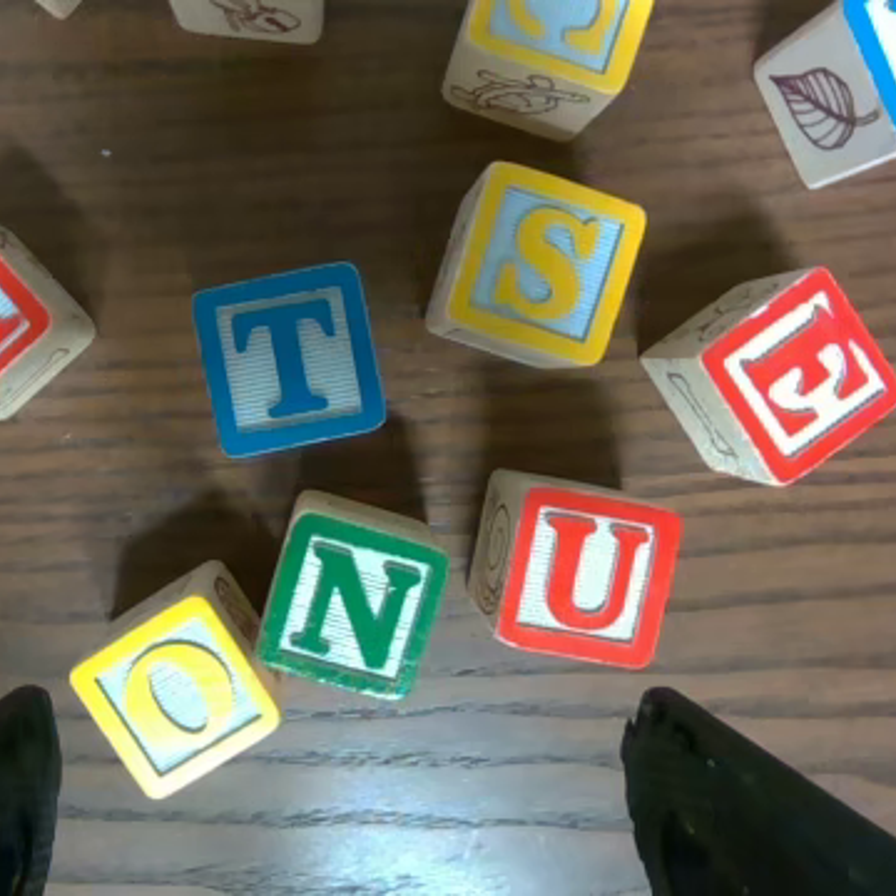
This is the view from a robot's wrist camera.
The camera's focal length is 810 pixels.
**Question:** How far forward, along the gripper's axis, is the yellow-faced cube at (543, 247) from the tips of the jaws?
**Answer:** 0.074m

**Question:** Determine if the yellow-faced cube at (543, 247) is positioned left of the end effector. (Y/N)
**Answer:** N

